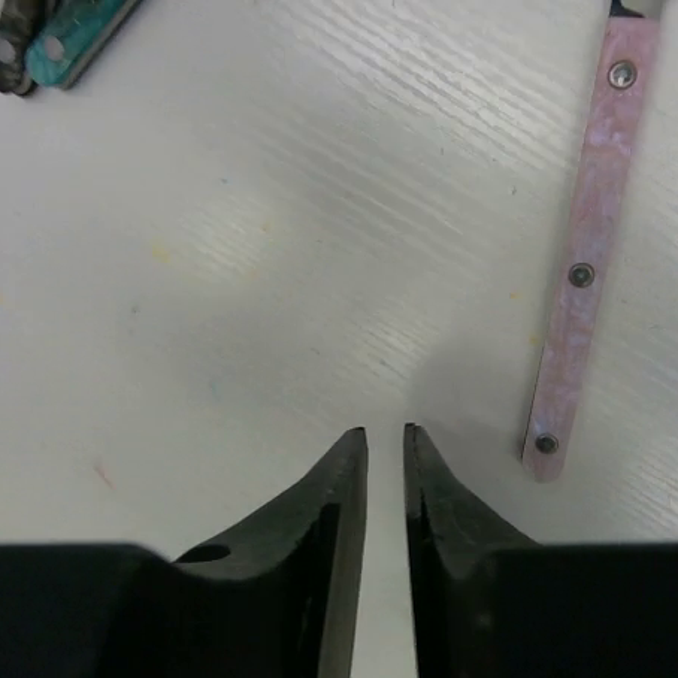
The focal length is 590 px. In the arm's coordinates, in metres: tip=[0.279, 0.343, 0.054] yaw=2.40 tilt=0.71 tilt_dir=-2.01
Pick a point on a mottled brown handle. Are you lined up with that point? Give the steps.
Mottled brown handle: pixel (630, 41)
Spot straight below the gripper: (409, 411)
Offset right in the image ≈ 0.055 m
Offset up in the image ≈ 0.094 m
Image right, in the arm's axes = (cos(yaw), sin(yaw)) = (cos(2.40), sin(2.40)) = (-0.737, 0.675)
Image up, in the arm's axes = (-sin(yaw), cos(yaw)) = (-0.675, -0.737)
Move = offset right × image right + offset up × image up = 0.055 × (-0.737, 0.675) + 0.094 × (-0.675, -0.737) = (-0.104, -0.032) m
New position = tip + move = (0.279, 0.343) + (-0.104, -0.032) = (0.175, 0.311) m
Distance to move = √((-0.104)² + (-0.032)²) = 0.109 m
Lined up (within 0.02 m)? 0.109 ≥ 0.02, so no
